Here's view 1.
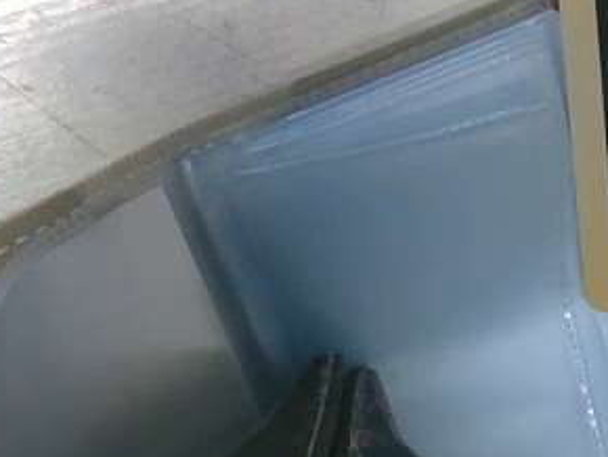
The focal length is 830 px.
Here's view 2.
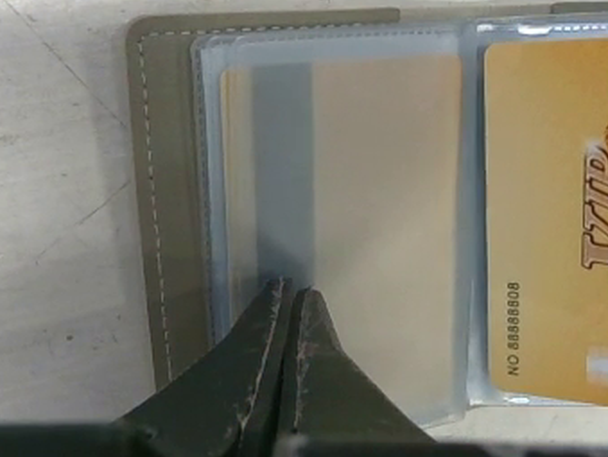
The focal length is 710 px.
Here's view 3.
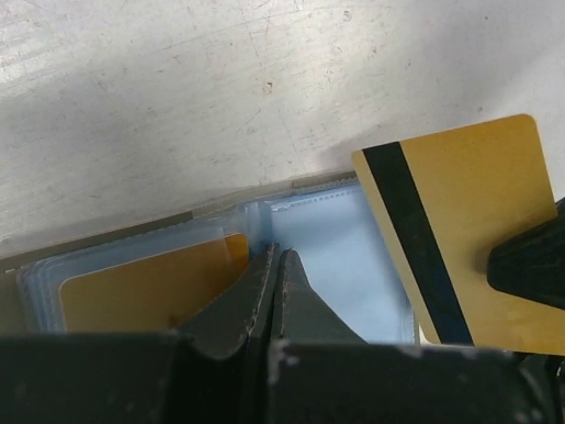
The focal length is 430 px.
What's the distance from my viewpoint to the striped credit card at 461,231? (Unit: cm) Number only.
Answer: 13.0
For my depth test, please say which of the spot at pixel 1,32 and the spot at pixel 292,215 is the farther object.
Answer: spot at pixel 292,215
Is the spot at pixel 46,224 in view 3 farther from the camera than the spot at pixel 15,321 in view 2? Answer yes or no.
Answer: no
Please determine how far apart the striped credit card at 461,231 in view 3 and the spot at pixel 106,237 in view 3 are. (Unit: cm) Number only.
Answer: 10.5
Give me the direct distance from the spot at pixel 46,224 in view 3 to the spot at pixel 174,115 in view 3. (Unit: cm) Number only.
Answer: 4.7
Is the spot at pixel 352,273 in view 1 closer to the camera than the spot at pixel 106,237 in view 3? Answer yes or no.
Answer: no
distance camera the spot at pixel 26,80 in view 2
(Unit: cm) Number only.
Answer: 12.9
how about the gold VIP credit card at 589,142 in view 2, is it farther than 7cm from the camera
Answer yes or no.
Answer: yes
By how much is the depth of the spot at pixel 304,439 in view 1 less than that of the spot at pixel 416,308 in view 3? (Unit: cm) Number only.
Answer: 5.4
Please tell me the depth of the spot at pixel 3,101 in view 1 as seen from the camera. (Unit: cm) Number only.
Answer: 13.4
